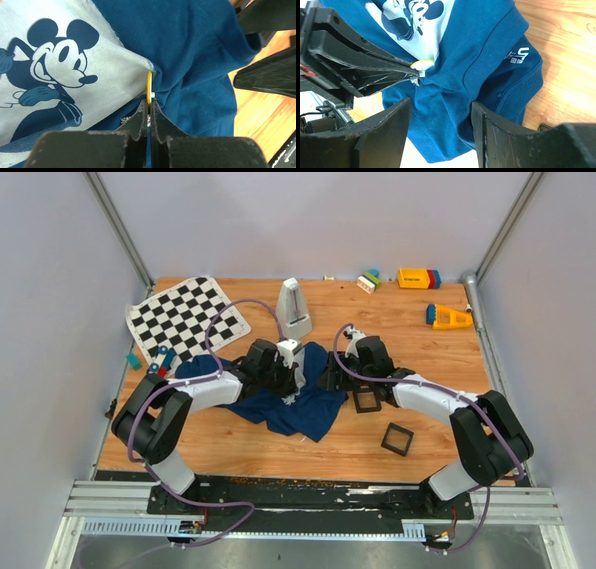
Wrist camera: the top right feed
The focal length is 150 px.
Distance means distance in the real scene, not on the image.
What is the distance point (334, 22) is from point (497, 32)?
5.76 inches

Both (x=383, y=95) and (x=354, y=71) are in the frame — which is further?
(x=383, y=95)

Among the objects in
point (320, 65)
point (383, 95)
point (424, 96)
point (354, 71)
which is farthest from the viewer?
point (383, 95)

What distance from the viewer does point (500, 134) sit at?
0.065m

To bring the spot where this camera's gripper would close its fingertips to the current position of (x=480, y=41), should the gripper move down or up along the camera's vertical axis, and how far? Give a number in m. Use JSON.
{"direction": "up", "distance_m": 0.057}

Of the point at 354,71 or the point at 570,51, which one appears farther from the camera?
the point at 354,71

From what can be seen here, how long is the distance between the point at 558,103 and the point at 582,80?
3.0 centimetres

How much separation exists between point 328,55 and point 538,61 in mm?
188

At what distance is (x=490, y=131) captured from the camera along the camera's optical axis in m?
0.079

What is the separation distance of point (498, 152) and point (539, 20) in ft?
0.505

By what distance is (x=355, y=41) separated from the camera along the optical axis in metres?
0.151

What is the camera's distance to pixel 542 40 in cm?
15.9

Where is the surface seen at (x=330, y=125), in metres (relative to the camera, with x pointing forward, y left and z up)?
(0.418, 0.328, -0.118)

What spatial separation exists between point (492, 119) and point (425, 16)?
0.541ft

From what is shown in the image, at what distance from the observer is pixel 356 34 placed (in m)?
0.155

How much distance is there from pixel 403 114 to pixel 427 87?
0.103m

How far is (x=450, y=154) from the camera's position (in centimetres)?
21.6

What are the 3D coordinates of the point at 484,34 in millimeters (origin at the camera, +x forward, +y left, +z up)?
(138, -35, 44)

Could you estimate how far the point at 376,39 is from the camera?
0.270 m

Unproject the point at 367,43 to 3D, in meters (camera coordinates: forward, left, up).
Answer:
(0.166, 0.088, 0.044)

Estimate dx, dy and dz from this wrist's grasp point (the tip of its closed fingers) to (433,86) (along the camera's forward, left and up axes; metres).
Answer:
(0.067, 0.013, 0.012)

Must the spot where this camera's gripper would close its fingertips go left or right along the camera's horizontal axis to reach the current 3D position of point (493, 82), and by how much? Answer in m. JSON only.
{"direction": "right", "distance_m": 0.057}

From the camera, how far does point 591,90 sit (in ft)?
0.461

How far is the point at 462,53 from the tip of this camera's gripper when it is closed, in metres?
0.054

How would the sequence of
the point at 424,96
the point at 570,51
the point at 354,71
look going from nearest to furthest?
the point at 570,51 < the point at 354,71 < the point at 424,96

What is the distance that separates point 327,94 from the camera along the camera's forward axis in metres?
0.150

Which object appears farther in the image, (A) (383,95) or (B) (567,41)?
(A) (383,95)
